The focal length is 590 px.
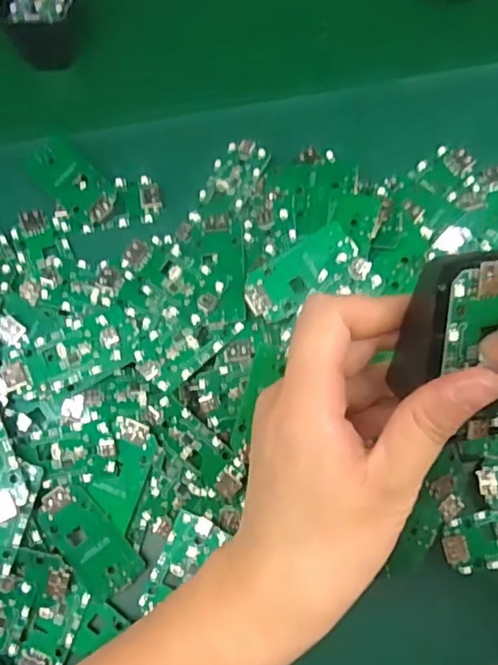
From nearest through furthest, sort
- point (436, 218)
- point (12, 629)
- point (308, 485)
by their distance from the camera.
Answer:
point (308, 485) → point (12, 629) → point (436, 218)

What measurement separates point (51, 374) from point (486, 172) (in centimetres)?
28.1

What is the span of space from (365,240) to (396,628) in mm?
209

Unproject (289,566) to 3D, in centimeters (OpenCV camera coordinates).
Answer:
(1.3, 7.7, 19.1)

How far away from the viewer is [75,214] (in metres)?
0.35

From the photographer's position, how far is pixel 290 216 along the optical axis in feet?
1.08

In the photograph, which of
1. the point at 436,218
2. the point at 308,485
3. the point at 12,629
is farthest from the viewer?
the point at 436,218

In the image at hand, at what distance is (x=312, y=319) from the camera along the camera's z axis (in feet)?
0.67

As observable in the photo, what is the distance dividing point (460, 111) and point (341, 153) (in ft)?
0.27

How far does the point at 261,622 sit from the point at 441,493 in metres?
0.16

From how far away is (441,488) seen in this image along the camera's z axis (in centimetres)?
31.8

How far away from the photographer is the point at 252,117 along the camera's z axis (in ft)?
1.27

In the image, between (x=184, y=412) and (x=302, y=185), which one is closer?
(x=184, y=412)

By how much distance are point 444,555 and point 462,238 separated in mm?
173

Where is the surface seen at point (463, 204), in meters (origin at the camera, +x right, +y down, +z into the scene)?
(0.128, -0.076, 0.360)

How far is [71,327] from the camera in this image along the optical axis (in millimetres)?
325

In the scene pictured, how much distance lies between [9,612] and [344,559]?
20.2 cm

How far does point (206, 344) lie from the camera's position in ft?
1.03

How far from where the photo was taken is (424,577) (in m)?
0.31

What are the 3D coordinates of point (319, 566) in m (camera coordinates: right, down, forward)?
(0.023, 0.076, 0.190)

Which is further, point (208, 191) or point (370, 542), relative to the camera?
point (208, 191)

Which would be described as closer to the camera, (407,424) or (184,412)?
(407,424)

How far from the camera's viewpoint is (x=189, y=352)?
314 millimetres
